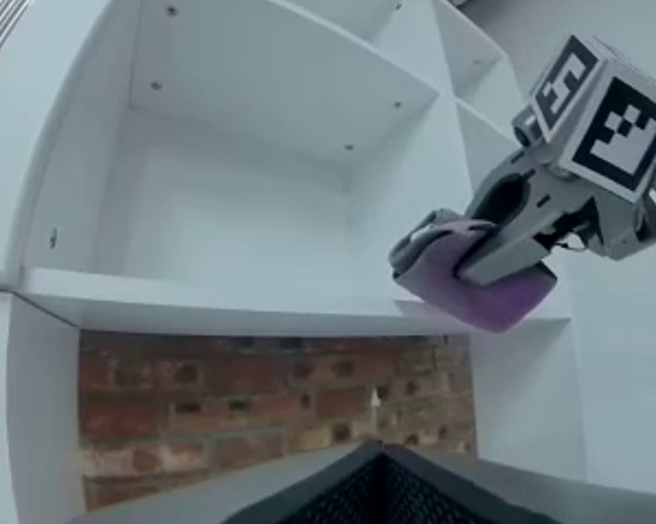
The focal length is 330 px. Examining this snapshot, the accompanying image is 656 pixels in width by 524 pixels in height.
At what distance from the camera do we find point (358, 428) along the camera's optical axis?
58.6 cm

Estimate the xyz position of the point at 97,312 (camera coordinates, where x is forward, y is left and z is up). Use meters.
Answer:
(0.231, 0.175, -0.036)

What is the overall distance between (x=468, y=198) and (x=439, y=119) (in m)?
0.132

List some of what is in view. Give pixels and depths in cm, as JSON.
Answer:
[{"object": "cloth", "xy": [470, 290], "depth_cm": 24.9}]

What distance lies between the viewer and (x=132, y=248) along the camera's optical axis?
1.356 ft

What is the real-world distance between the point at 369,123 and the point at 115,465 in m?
0.628

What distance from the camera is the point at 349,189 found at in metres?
0.613

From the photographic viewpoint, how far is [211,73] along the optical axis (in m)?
0.402

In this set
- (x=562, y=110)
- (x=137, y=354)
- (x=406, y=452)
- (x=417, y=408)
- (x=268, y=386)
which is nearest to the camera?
(x=406, y=452)

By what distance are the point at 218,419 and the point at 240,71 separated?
492 mm

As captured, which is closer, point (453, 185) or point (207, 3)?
point (207, 3)

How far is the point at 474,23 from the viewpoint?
1.121 m

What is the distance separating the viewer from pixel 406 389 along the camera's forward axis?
0.666m

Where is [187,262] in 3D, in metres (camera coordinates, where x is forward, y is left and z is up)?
(0.447, 0.192, 0.001)

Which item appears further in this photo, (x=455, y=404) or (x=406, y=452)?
(x=455, y=404)

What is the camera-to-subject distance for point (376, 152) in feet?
1.821

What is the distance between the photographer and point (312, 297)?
251 mm

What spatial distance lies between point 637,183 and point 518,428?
59.7 centimetres
